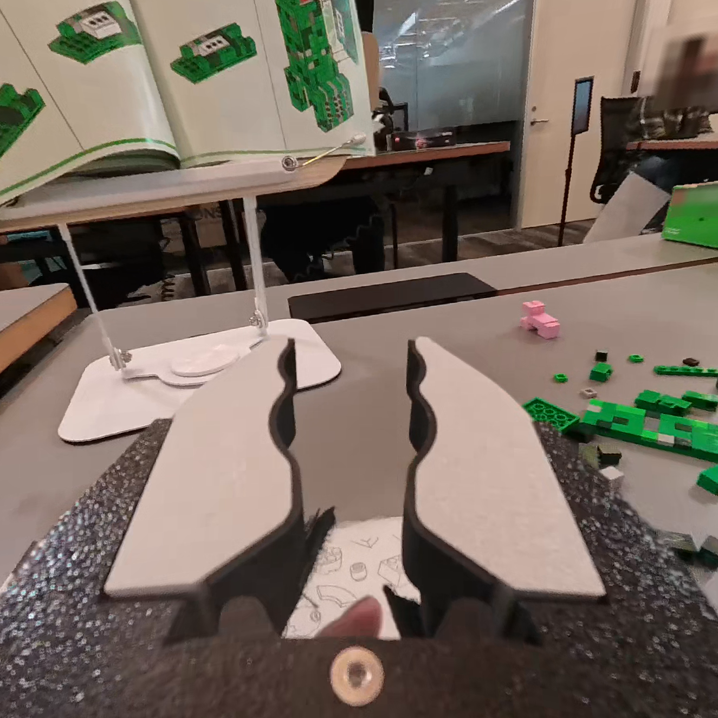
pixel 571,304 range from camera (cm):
48.2
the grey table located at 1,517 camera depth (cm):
25.1
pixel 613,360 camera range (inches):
14.2
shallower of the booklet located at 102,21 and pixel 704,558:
pixel 704,558
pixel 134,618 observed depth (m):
0.057
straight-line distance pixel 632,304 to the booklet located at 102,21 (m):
0.507
